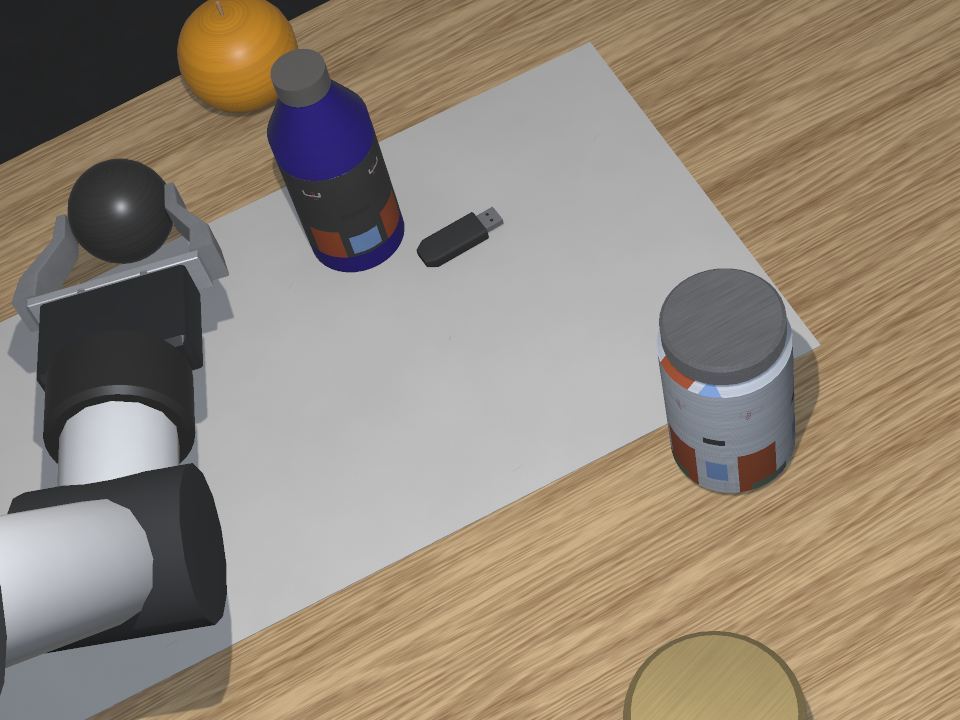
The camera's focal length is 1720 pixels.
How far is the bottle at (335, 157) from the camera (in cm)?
94.4
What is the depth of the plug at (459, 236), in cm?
102.4
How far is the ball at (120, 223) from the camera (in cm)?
90.1
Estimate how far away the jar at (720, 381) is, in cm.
82.7
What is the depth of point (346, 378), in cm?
97.8
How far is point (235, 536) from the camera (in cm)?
93.2
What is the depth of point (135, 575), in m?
0.714
